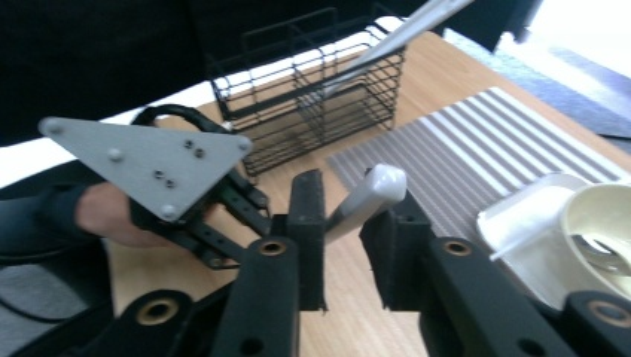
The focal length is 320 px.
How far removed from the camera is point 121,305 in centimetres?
31.5

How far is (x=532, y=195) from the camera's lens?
363mm

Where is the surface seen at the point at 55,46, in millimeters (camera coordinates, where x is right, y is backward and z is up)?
(-769, -952, 389)

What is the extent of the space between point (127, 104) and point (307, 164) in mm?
1067

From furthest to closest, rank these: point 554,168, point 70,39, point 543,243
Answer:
point 70,39, point 554,168, point 543,243

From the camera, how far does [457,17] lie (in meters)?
1.348

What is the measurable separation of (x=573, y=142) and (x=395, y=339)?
1.151ft

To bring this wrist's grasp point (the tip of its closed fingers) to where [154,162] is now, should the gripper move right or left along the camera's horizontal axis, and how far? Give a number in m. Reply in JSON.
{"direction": "left", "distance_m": 0.090}

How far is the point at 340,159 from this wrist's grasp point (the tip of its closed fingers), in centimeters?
30.6

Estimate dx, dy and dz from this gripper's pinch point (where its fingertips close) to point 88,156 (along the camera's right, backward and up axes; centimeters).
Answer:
(-11.5, -3.9, 1.6)

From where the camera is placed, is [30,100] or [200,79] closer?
[30,100]

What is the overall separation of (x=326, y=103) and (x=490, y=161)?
0.776 ft

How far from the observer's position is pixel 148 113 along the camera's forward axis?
0.184 metres

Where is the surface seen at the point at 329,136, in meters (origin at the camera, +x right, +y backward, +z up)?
(0.020, -0.443, 0.057)

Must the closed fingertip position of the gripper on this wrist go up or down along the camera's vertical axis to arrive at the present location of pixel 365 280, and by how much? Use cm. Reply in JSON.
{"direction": "down", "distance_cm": 9.4}

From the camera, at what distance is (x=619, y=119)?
1.300 metres

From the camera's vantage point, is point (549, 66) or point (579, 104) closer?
point (579, 104)

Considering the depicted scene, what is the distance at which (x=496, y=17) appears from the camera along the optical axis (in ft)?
3.944

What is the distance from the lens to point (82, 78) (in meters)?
1.050

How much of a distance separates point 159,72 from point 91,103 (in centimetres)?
25.7

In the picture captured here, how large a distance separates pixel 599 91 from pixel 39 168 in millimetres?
2398

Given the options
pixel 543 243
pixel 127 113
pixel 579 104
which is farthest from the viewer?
pixel 579 104

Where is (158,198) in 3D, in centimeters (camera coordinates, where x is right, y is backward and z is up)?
(-8.1, -16.7, -1.1)

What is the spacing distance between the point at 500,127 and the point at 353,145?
20.4cm

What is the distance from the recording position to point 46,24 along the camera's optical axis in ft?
2.964

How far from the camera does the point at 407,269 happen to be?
76mm
